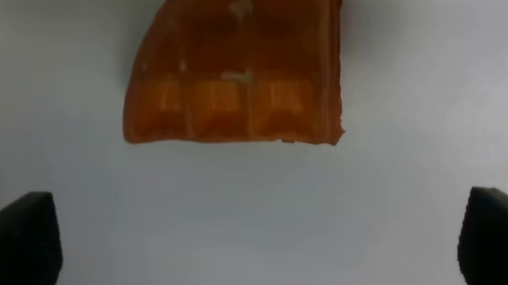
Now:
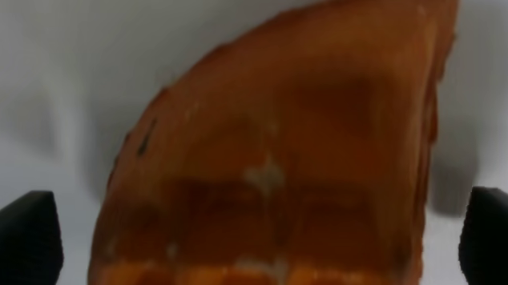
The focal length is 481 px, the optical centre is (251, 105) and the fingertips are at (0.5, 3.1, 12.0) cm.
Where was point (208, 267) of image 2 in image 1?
[204, 79]
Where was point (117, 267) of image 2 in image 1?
[148, 80]
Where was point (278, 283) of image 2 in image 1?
[247, 88]
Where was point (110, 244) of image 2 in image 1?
[145, 62]
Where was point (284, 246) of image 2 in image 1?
[251, 58]
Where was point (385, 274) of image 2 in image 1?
[311, 76]
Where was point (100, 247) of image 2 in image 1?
[138, 65]
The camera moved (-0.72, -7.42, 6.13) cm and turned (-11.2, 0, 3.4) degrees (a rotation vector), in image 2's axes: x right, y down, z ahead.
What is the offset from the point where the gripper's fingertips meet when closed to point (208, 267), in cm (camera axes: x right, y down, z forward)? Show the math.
Same point in image 1: (204, 79)
Lens distortion: small
Corrected for the turn = (204, 79) rotated by (11.2, 0, -3.4) degrees = (198, -15)
Parallax in y = -15 - 267 = -282 px
Pixels from centre = -15 - 105 = -120 px
Depth = (focal length * move down - pixels from centre * move ahead) / parallax = (481 * (-7.42) - (-120) * 6.13) / (-282) = (-3569.02 - (-735.6)) / (-282) = -2833.42 / (-282) = 10.0 cm
Right of the camera = (x - centre x) * depth / focal length = (208 - 251) * 10.0 / 481 = -0.9 cm
Down from the camera = (y - centre y) * depth / focal length = (267 - 105) * 10.0 / 481 = 3.4 cm
Offset = (right, down, depth) - fingertips = (-0.9, 3.4, 10.0) - (0.5, 3.1, 12.0) = (-1.4, 0.3, -2.0) cm
If I closed now, would that point be between the fingertips? yes
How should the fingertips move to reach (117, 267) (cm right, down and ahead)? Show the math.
Same point in image 1: (148, 80)
Lens distortion: small
Corrected for the turn = (148, 80) rotated by (11.2, 0, -3.4) degrees = (141, -10)
Parallax in y = -10 - 267 = -277 px
Pixels from centre = -10 - 105 = -115 px
Depth = (focal length * move down - pixels from centre * move ahead) / parallax = (481 * (-7.42) - (-115) * 6.13) / (-277) = (-3569.02 - (-704.95)) / (-277) = -2864.07 / (-277) = 10.3 cm
Right of the camera = (x - centre x) * depth / focal length = (117 - 251) * 10.3 / 481 = -2.9 cm
Down from the camera = (y - centre y) * depth / focal length = (267 - 105) * 10.3 / 481 = 3.5 cm
Offset = (right, down, depth) - fingertips = (-2.9, 3.5, 10.3) - (0.5, 3.1, 12.0) = (-3.4, 0.4, -1.7) cm
If I closed now, would that point be between the fingertips? maybe
